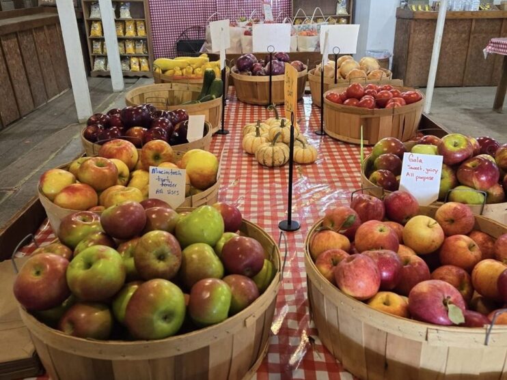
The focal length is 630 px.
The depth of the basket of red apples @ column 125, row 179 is 1.53 metres.
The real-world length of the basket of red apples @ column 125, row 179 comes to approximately 0.42 metres.
